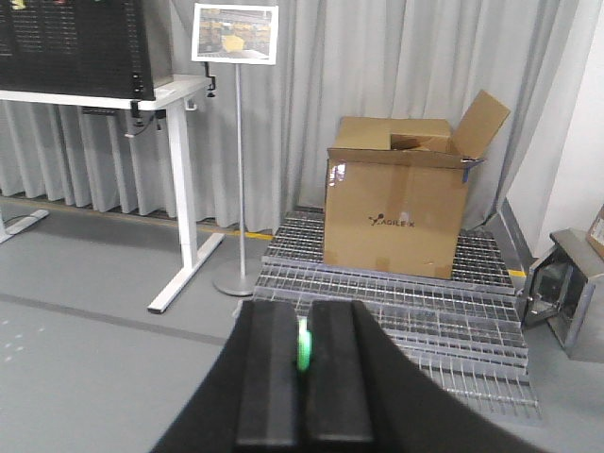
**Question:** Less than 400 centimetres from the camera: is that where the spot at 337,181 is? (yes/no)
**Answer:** yes

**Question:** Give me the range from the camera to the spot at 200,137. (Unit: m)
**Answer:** 2.317 metres.

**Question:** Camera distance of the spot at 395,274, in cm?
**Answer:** 176.5 centimetres from the camera.

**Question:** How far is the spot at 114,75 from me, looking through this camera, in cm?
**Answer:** Estimated at 154.9 centimetres.

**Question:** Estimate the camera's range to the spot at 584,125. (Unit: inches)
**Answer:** Close to 72.9 inches.

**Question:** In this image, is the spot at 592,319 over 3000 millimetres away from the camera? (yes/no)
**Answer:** no

